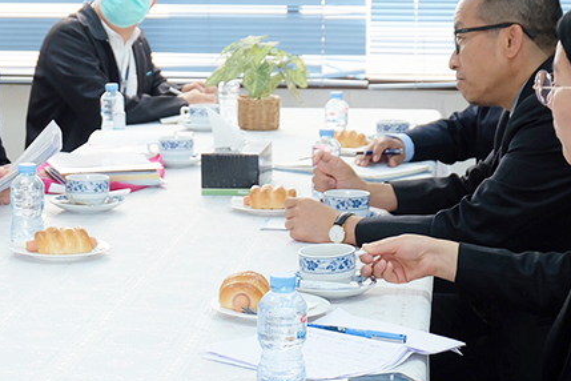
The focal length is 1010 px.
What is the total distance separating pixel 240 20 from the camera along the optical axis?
475 cm

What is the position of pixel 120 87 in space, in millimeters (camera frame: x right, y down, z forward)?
(-673, -420, 4091)

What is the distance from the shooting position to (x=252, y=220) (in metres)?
2.31

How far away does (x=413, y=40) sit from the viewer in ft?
15.4

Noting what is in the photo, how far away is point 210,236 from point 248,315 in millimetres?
565

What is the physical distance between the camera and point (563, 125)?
1612 millimetres

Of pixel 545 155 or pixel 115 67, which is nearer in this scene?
pixel 545 155

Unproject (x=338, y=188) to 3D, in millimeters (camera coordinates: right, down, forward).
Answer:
(126, -5, 2444)

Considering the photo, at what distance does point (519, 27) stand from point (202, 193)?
2.83 ft

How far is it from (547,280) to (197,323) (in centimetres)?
65

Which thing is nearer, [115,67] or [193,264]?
[193,264]

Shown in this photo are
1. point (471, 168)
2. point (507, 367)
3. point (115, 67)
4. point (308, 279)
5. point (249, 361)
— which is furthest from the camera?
point (115, 67)

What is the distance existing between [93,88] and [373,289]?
234 centimetres

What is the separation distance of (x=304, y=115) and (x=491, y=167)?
1402 mm

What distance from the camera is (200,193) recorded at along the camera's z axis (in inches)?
101

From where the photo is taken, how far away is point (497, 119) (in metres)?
3.29

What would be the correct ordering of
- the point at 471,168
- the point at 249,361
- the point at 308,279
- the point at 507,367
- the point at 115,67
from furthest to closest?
the point at 115,67 → the point at 471,168 → the point at 507,367 → the point at 308,279 → the point at 249,361

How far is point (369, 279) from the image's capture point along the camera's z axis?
1813mm

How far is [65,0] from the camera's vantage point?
4823 millimetres

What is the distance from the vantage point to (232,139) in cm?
277

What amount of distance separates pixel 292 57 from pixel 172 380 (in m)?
2.22

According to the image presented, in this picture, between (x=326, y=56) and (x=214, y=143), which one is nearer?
(x=214, y=143)

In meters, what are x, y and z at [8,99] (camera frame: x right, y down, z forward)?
(-1.33, -0.44, 4.79)
